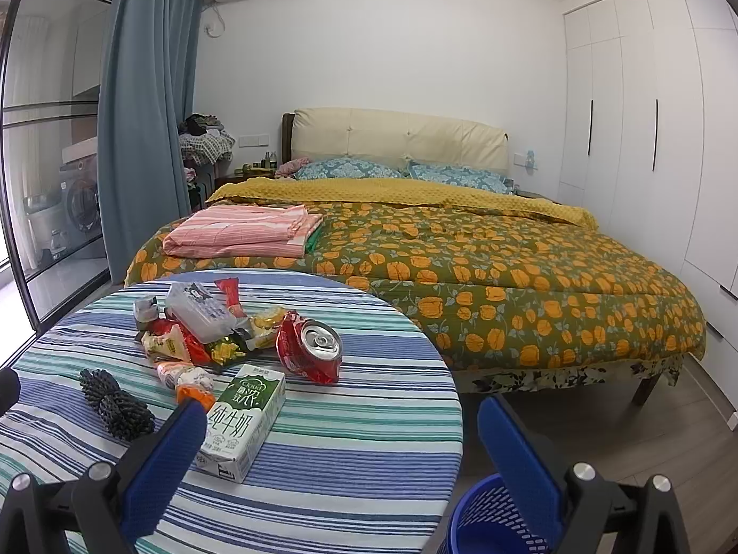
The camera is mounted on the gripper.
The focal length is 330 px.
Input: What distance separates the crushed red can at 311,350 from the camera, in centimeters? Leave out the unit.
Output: 34.6
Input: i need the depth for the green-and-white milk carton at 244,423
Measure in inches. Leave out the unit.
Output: 10.5
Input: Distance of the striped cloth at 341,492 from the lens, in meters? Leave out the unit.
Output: 0.248
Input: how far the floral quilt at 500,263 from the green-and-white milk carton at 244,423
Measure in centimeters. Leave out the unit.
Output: 67.7
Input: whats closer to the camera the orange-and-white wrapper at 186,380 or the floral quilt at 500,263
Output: orange-and-white wrapper
